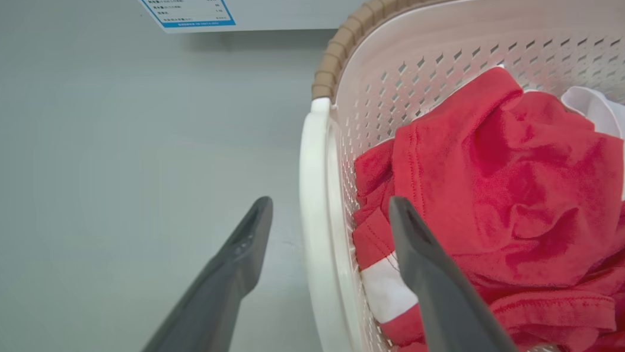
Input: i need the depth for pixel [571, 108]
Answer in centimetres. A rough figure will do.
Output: 20 centimetres
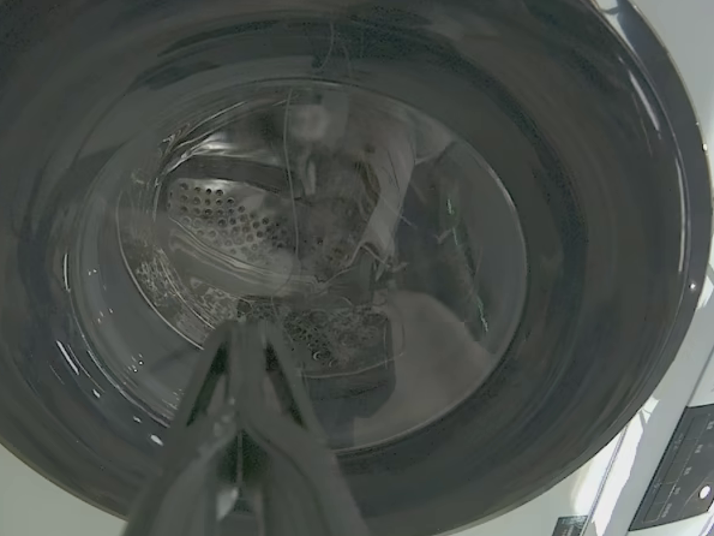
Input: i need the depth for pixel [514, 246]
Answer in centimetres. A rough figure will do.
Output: 38 centimetres
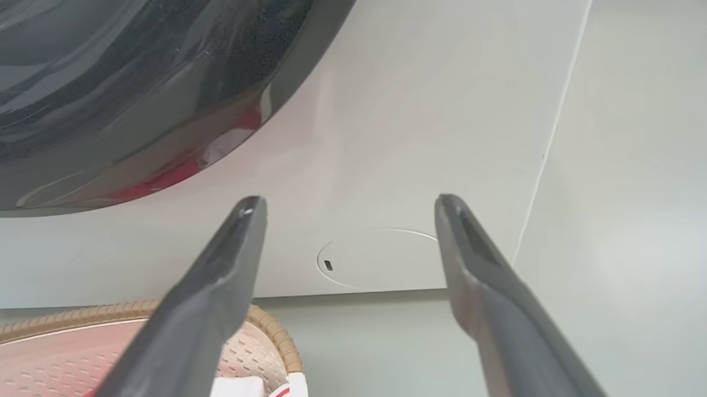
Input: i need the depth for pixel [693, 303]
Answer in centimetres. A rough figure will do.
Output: 39 centimetres
